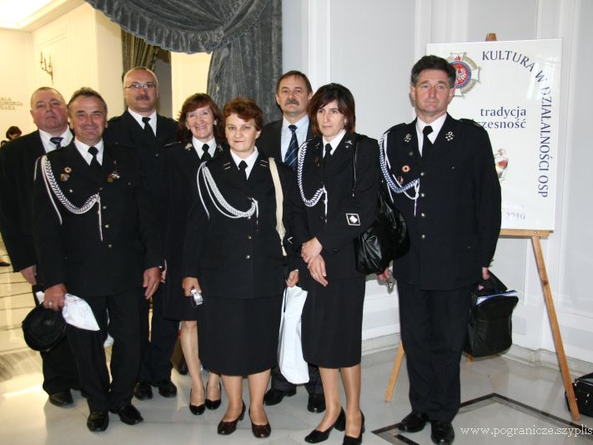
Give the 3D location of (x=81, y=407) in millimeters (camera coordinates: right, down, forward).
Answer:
(-1246, 1072, 3122)

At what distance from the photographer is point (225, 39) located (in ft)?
11.9

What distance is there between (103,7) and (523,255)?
3.27 metres

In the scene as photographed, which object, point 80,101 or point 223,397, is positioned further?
point 223,397

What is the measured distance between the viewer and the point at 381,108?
4.02 metres

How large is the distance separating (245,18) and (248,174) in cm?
153

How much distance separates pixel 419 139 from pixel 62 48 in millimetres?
8187

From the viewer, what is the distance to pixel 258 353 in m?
2.65

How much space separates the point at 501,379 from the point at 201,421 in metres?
1.93

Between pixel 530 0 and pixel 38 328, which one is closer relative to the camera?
pixel 38 328

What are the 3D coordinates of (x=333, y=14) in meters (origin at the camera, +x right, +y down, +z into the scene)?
(0.25, -1.42, 3.69)

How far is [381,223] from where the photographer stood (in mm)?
2509

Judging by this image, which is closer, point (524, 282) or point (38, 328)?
point (38, 328)

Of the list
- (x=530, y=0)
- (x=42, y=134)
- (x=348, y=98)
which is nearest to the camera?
(x=348, y=98)

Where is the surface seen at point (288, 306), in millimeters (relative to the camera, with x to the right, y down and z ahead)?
(-41, 415, 2651)

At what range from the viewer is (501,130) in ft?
10.5

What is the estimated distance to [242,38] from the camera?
3.69m

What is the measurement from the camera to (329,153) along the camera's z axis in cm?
253

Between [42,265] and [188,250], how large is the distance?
0.72 meters

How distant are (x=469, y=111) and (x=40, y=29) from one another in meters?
9.41

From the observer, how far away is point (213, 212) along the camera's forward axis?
261 cm

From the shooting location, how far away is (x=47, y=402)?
126 inches

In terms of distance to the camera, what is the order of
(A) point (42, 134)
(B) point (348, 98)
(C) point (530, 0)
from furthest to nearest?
(C) point (530, 0) → (A) point (42, 134) → (B) point (348, 98)
